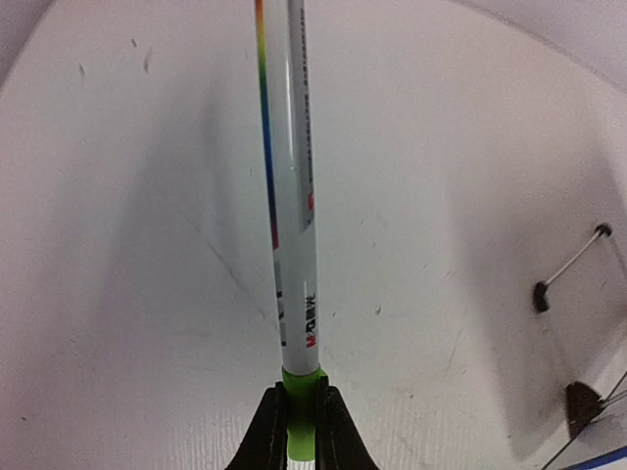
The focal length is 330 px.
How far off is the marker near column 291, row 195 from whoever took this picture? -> 7.8 centimetres.
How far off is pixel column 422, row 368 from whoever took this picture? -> 19.3 centimetres.
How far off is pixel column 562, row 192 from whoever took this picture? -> 25.5 centimetres.
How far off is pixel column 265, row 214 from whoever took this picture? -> 20.1 centimetres.
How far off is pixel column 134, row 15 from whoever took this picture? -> 22.4 centimetres.
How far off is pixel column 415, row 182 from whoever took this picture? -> 22.5 centimetres.
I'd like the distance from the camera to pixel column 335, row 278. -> 19.8 centimetres.
